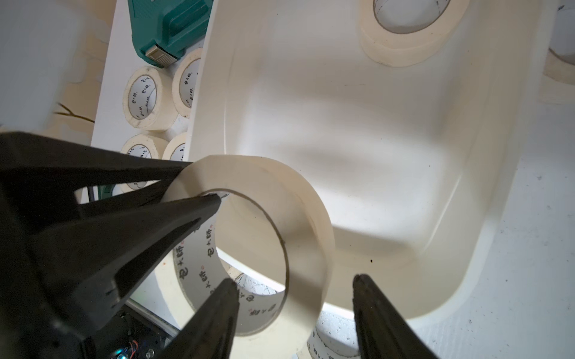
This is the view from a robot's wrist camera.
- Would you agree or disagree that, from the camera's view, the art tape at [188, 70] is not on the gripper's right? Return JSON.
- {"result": "agree"}
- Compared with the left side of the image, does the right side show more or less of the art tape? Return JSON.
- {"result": "less"}
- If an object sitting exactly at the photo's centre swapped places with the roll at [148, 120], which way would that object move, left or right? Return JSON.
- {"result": "left"}
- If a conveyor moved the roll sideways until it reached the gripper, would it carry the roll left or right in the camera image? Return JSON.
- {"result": "right"}
